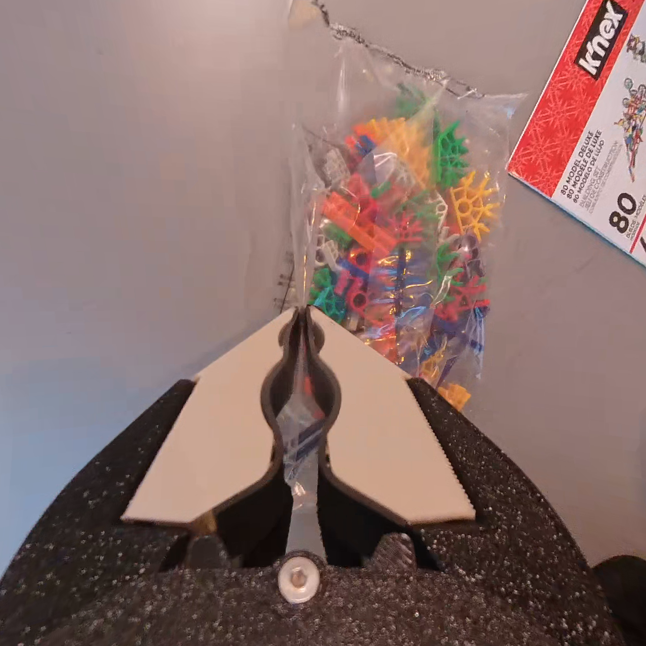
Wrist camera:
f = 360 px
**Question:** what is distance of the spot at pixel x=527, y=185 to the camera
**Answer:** 8.5 inches.

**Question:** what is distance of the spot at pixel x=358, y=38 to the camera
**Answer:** 7.6 inches.

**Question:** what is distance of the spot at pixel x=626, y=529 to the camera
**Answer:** 9.1 inches.

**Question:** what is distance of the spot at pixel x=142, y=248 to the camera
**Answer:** 6.6 inches.

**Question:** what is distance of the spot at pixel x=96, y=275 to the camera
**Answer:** 6.4 inches.

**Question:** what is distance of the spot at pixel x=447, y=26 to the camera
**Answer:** 8.1 inches.

